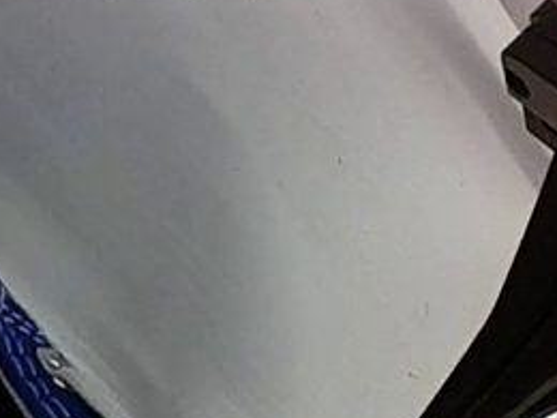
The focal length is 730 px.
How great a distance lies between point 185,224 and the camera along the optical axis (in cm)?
22.0

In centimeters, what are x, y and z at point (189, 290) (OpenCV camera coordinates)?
(-2.6, 2.4, 21.1)

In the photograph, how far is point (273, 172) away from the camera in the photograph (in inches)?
10.34

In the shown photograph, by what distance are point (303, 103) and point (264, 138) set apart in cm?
3.6

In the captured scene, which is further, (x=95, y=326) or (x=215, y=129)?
(x=215, y=129)

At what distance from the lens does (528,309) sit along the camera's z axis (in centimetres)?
14.4

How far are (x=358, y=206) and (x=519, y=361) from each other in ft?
0.518

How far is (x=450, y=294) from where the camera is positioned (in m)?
0.330

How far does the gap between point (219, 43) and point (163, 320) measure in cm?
11.5

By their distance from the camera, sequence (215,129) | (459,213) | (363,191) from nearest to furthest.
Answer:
(215,129) → (363,191) → (459,213)

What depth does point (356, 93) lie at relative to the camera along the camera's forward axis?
333 millimetres

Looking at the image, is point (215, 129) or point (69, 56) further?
point (215, 129)

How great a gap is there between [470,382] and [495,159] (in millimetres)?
307

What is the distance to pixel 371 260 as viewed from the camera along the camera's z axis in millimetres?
290

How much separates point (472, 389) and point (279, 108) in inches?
6.21

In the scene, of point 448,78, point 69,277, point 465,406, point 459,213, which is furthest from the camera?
point 448,78

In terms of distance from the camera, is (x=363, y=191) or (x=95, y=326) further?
(x=363, y=191)

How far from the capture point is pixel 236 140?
0.254m

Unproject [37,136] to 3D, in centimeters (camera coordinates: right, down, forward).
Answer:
(-6.5, -2.0, 19.0)

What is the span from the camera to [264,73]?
28.1 cm

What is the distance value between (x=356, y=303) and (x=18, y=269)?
13.9cm

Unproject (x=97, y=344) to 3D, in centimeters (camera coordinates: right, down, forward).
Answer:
(-4.6, 3.5, 18.0)

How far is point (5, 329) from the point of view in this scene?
112 millimetres
